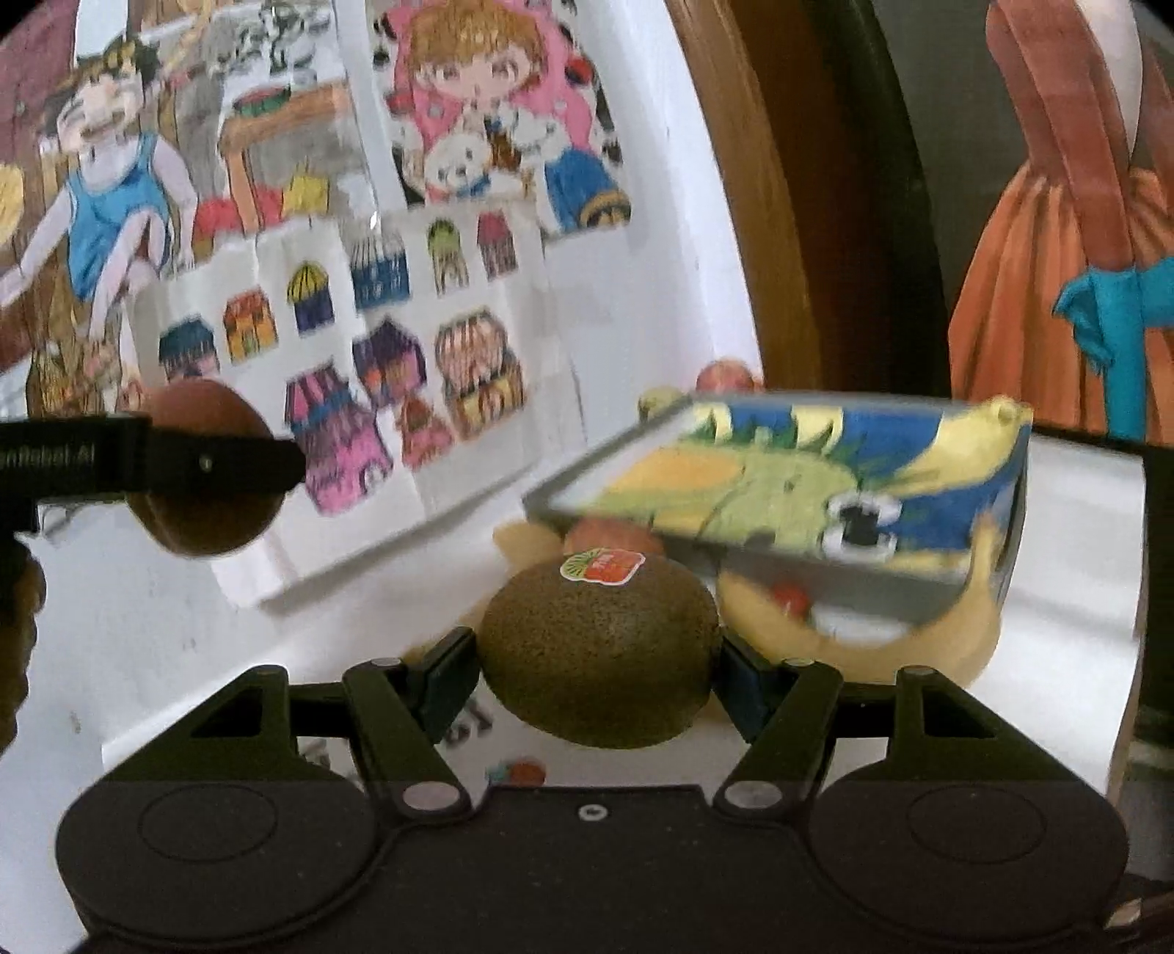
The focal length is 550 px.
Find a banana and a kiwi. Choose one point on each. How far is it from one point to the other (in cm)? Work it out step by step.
Banana: at (954, 632), depth: about 18.6 cm
Kiwi: at (599, 654), depth: about 10.9 cm
Offset across the image: about 15.0 cm
Depth offset = 18.6 - 10.9 = 7.7 cm
Distance = sqrt(offset across the image^2 + depth offset^2) = sqrt(15.0^2 + 7.7^2) = 16.9 cm
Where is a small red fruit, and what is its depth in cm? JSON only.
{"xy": [793, 595], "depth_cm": 27.6}
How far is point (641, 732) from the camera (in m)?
0.110
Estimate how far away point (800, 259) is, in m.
0.517
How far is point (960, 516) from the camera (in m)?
0.303
